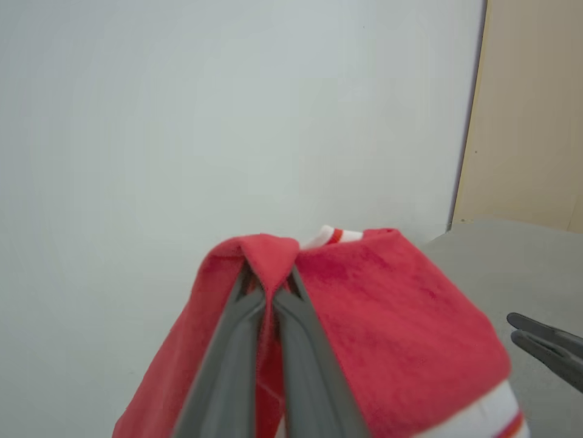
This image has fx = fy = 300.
Tell me how far into the scene the surface at (178, 54) sits, measured from the camera.
a) 0.51 metres
b) 0.17 metres
c) 0.36 metres
d) 0.25 metres
a) 0.51 metres
Say the depth of the surface at (289, 205).
a) 1.68 metres
b) 0.78 metres
b) 0.78 metres
Pick the nearer of the surface at (28, 143) and the surface at (70, 408).
a) the surface at (28, 143)
b) the surface at (70, 408)
a) the surface at (28, 143)
From the camera, how far is the surface at (381, 48)?
a) 0.90 metres
b) 0.64 metres
c) 1.27 metres
a) 0.90 metres
